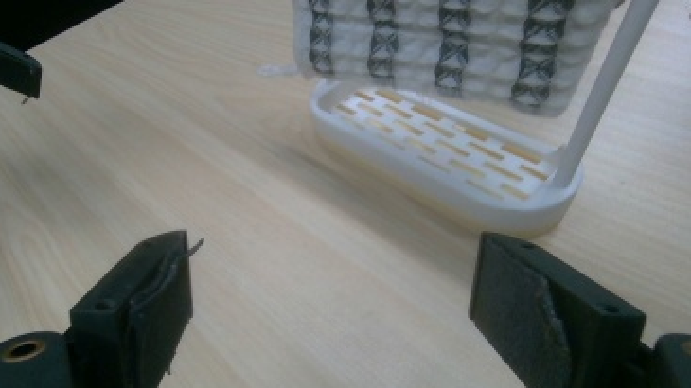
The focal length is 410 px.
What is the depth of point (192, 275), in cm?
23.5
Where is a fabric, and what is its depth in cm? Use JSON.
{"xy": [500, 52], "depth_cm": 16.5}
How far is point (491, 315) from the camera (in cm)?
9.2
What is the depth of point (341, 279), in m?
0.215
